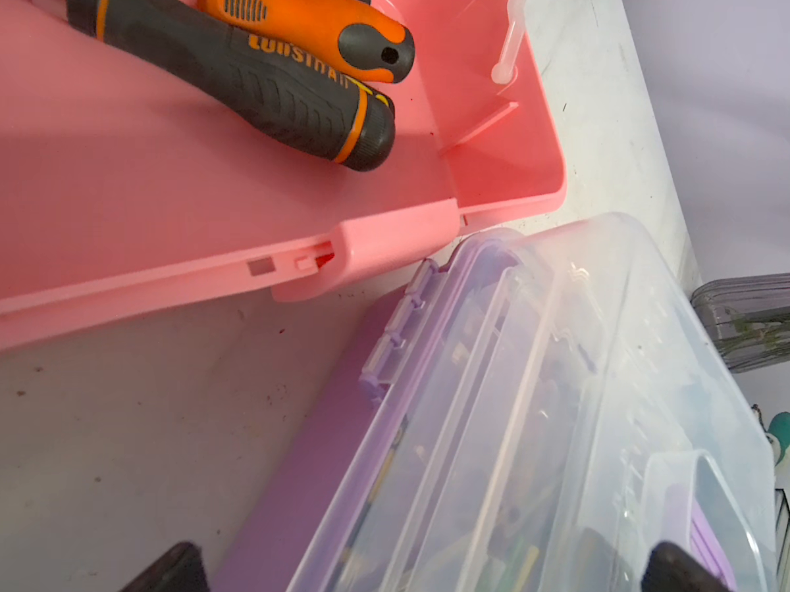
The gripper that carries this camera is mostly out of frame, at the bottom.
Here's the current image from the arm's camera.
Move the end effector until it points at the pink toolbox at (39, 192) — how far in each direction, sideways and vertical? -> Left: 0.122 m; up: 0.059 m
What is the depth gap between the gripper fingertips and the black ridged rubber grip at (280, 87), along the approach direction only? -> Roughly 0.124 m
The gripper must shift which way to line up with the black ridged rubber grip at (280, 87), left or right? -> Left
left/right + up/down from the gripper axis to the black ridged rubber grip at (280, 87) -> Left: 0.058 m; up: 0.085 m
